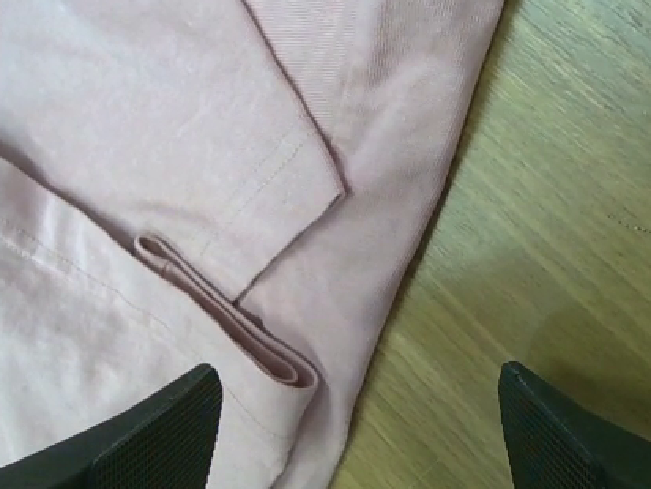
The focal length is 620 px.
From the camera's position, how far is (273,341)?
20.4cm

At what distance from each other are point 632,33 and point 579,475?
93 mm

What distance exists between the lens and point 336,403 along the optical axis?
195mm

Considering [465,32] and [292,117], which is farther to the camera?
[292,117]

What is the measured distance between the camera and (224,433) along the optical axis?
208mm

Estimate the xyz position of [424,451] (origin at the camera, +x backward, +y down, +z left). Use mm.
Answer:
(-179, 62, -30)

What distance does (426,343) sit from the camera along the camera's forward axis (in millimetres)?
172

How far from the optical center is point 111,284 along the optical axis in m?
0.236

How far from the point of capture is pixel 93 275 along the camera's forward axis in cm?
24.1

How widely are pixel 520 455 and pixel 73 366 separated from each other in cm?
17.4

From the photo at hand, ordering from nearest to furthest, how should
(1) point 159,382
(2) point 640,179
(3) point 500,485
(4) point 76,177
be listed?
(2) point 640,179 → (3) point 500,485 → (1) point 159,382 → (4) point 76,177

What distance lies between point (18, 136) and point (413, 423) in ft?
0.687

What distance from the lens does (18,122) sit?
0.277m

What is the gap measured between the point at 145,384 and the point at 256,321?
0.051m

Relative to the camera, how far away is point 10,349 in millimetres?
242

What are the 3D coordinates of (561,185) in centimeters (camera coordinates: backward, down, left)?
(-14.2, -1.4, -5.5)

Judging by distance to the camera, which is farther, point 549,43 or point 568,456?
point 549,43

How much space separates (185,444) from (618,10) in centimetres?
12.8

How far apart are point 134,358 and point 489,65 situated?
0.159 metres

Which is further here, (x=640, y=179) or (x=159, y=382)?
(x=159, y=382)

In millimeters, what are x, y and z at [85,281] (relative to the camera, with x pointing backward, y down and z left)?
(-242, 15, 90)

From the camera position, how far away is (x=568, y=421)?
3.89 inches

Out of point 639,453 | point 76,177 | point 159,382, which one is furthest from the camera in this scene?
point 76,177
